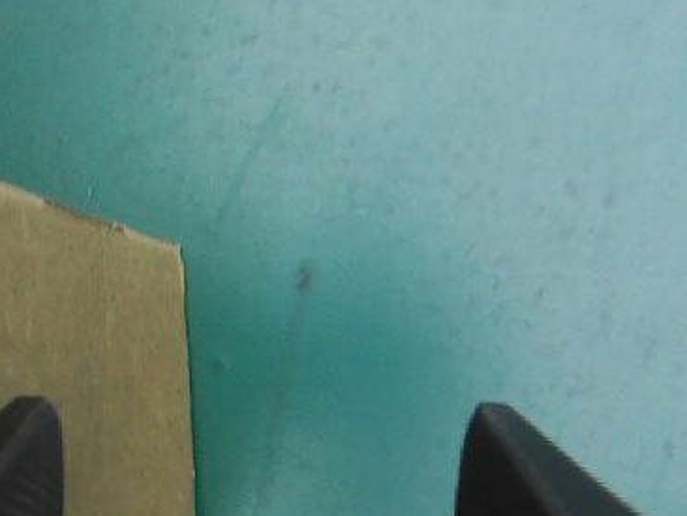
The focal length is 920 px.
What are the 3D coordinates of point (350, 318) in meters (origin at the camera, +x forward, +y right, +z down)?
(0.277, 0.002, 0.018)

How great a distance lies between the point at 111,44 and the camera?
11.03 inches

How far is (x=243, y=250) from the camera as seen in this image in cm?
27.8

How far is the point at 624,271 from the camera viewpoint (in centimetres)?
27.5

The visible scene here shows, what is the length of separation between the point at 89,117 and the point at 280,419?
109 millimetres

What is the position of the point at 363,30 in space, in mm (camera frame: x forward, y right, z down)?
(278, 6, -68)

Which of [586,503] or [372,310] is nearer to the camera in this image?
[586,503]

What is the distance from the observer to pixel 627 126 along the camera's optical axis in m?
0.276

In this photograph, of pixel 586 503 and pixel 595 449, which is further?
pixel 595 449

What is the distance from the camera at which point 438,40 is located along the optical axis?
277 millimetres

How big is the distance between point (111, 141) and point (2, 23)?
0.171ft

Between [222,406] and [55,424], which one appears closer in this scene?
[55,424]

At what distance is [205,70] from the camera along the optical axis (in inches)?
10.99

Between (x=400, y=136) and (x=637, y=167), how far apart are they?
67 mm

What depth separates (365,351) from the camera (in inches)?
10.89

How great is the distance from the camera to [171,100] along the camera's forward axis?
27.9 cm

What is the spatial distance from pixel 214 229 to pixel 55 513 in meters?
0.167

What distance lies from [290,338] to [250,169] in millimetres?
52

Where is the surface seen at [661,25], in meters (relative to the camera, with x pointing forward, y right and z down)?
(0.276, 0.090, -0.067)

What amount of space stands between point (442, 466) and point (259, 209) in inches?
3.61

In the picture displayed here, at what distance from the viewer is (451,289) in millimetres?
276
